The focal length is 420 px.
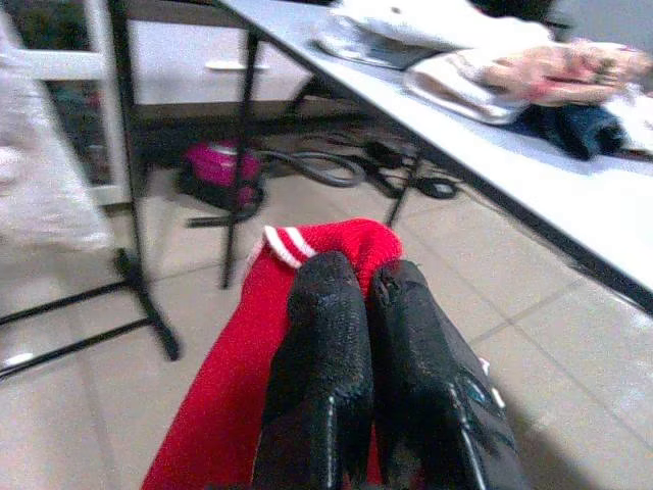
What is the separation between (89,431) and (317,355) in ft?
2.974

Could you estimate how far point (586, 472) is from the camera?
92.5cm

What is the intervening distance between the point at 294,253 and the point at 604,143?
50.7 centimetres

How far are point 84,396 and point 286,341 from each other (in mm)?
928

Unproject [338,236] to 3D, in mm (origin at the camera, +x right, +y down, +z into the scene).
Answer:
(2, -2, 102)

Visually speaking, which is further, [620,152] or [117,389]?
[117,389]

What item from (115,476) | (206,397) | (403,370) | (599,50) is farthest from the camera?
(115,476)

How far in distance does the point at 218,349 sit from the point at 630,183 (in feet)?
1.634

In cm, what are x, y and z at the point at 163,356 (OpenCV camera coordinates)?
(-36.3, 24.5, 90.8)

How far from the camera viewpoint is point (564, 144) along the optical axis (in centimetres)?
46.8

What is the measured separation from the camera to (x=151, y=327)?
0.940 meters

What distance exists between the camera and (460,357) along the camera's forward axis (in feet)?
0.204

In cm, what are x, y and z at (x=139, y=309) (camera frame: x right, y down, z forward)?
(-44.4, 15.2, 96.8)

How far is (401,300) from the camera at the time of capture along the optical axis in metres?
0.072

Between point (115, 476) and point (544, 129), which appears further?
point (115, 476)

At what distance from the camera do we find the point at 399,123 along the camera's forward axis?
0.442m

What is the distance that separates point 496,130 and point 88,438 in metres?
0.857

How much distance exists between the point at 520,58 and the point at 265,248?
17.74 inches

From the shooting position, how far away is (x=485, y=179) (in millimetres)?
373

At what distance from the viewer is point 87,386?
0.827 m

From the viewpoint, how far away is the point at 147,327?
940 millimetres

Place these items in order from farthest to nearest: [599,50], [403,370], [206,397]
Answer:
1. [599,50]
2. [206,397]
3. [403,370]

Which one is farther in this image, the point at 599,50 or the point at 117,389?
the point at 117,389
